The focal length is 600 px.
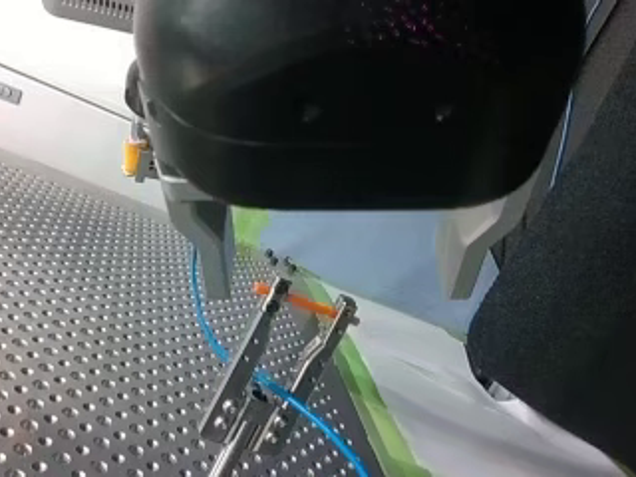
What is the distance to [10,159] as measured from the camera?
2.370 feet

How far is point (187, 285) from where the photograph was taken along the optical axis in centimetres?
61.3

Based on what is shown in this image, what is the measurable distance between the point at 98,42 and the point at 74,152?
0.215 metres

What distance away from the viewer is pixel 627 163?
2.721 ft

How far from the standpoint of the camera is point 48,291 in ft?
1.529

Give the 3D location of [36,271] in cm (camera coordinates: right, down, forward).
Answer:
(-23.1, 2.7, 48.7)

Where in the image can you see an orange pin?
[301,303]

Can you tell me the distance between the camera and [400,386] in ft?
2.127

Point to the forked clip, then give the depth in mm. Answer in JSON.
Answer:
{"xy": [255, 348], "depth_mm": 198}

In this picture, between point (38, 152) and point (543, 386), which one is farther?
point (38, 152)

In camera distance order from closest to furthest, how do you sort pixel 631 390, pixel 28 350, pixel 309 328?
pixel 28 350 < pixel 309 328 < pixel 631 390

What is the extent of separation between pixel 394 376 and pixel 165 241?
0.307 metres

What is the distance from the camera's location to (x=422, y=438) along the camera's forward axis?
0.549 metres

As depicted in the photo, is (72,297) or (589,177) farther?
(589,177)

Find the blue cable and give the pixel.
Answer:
(205, 328)

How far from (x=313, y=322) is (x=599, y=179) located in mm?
463

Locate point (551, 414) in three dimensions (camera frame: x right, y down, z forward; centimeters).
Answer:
(30.9, 23.4, 81.2)

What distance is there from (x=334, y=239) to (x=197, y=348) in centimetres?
61.5

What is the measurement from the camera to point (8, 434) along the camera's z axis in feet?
1.014

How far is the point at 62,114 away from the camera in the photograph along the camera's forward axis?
115.6 cm
